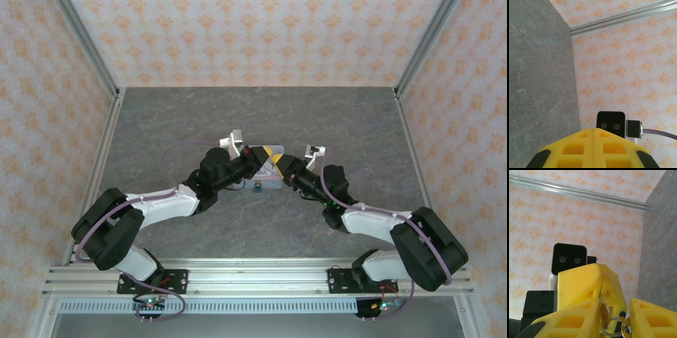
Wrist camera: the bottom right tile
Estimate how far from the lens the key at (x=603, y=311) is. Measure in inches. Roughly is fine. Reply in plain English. The estimated depth of the key at (x=603, y=311) from the camera is 4 in.
